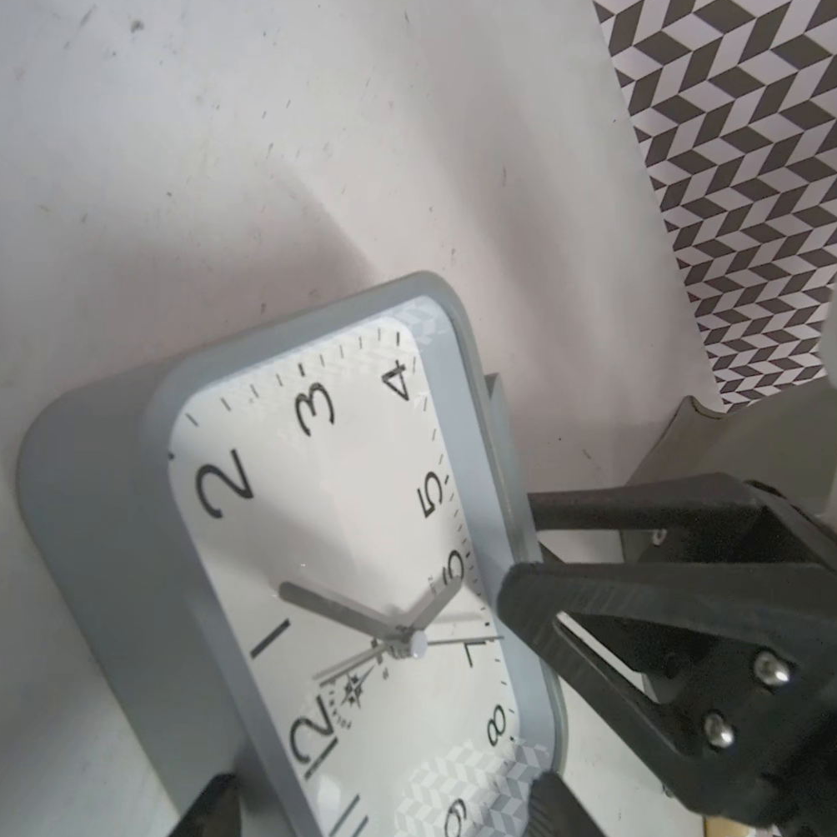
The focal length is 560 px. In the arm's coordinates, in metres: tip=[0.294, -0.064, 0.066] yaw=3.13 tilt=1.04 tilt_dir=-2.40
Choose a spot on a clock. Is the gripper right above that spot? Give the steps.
Clock: pixel (273, 495)
Going straight down, the gripper lands at: (306, 759)
Offset right in the picture ≈ 0.000 m
Offset up in the picture ≈ 0.045 m
Picture right, in the arm's axes = (cos(yaw), sin(yaw)) = (cos(3.13), sin(3.13)) = (-1.000, 0.012)
Picture up, in the arm's axes = (-sin(yaw), cos(yaw)) = (-0.012, -1.000)
Move = offset right × picture right + offset up × picture up = 0.000 × (-1.000, 0.012) + 0.045 × (-0.012, -1.000) = (-0.001, -0.045) m
Target = tip + move = (0.294, -0.064) + (-0.001, -0.045) = (0.293, -0.109) m
Distance to move = √((-0.001)² + (-0.045)²) = 0.045 m
Lined up (within 0.02 m)? 0.045 ≥ 0.02, so no
